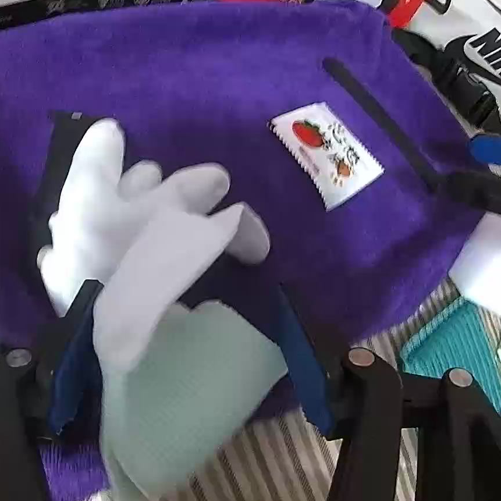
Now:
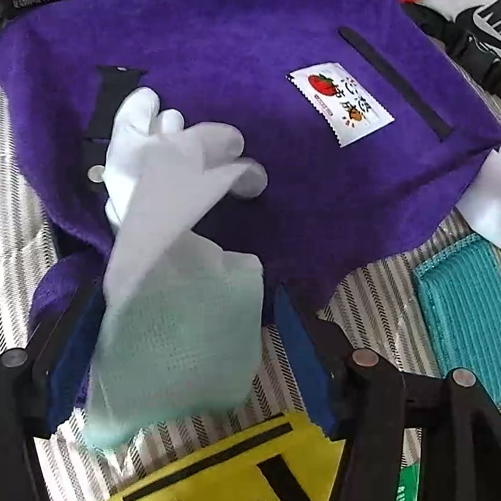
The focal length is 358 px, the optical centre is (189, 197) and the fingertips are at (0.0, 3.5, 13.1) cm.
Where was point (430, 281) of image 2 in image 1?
[416, 360]
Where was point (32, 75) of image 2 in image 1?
out of view
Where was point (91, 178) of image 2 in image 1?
[39, 263]
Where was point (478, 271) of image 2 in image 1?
[464, 339]
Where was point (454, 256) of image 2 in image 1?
[441, 327]
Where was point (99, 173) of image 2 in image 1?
[45, 259]
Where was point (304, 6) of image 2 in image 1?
[288, 35]
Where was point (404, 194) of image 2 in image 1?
[393, 261]
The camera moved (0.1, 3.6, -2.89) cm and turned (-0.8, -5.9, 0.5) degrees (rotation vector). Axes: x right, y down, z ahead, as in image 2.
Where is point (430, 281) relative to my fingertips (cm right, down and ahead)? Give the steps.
Same point in image 1: (416, 360)
Lens distortion: too large to triangulate
Depth: about 16.3 cm
Right of the camera: about 13.5 cm
Down from the camera: about 4.7 cm
Offset = (right, down, depth) - fingertips = (13.5, 4.7, 16.3) - (0.0, 3.5, 13.1) = (13.5, 1.2, 3.2) cm
Between the fingers? no
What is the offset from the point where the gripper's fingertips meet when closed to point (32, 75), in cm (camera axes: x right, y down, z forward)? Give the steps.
Same point in image 1: out of view, so can't triangulate
Depth: about 17.7 cm
Right of the camera: about -8.7 cm
Down from the camera: about -6.8 cm
Offset = (right, down, depth) - fingertips = (-8.7, -6.8, 17.7) - (0.0, 3.5, 13.1) = (-8.7, -10.3, 4.6) cm
Between the fingers? no
